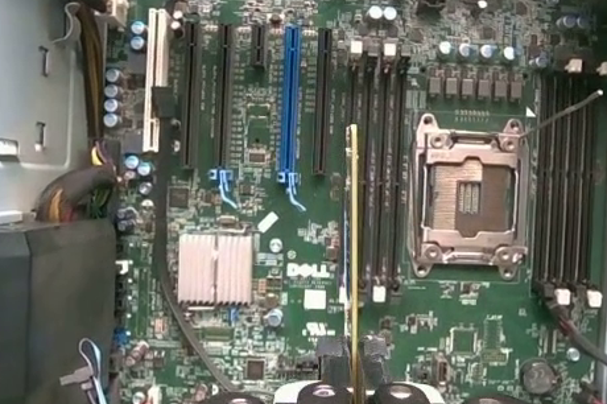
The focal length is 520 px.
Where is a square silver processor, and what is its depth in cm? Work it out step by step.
Position in the image: (467, 217)
Endpoints: (467, 265), (470, 133)
Size in pixels = √((470 − 467)² + (265 − 133)²) = 132 px
Real size ≈ 8.4 cm
Depth = focal length × real size ÷ size in pixels = 520 × 8.4 ÷ 132 = 33.1 cm
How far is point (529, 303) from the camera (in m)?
0.34
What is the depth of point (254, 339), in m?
0.33
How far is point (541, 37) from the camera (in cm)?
33.7
